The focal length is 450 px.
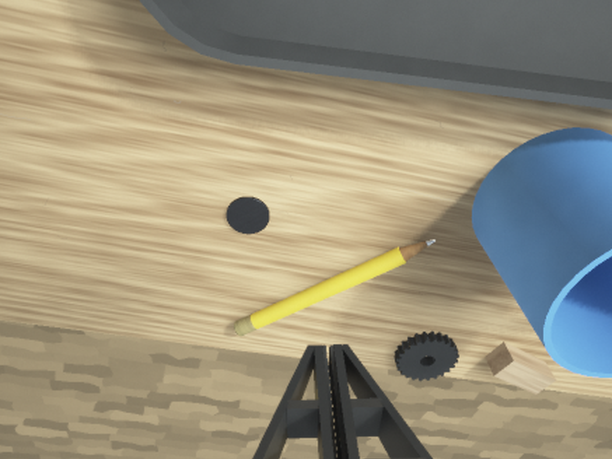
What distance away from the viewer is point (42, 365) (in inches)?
58.29

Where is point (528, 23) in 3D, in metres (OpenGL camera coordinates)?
(0.094, 0.087, -0.190)

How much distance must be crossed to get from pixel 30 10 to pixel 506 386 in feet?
5.99

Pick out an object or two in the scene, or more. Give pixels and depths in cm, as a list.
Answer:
- pen (329, 287): 26.3 cm
- block (520, 368): 30.2 cm
- mug (593, 216): 17.3 cm
- coin (248, 214): 23.9 cm
- gear (426, 356): 30.4 cm

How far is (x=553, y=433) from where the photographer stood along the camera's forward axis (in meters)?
1.85

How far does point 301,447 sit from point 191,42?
192.4cm

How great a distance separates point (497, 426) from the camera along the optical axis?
5.912 feet

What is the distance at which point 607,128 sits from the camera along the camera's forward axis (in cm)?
22.3

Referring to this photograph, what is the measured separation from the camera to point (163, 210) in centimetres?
23.8

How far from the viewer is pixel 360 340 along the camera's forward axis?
0.30 meters

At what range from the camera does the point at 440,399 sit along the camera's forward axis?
66.29 inches

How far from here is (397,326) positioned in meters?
0.30

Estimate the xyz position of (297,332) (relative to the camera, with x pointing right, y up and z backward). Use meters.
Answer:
(-0.006, -0.068, -0.296)
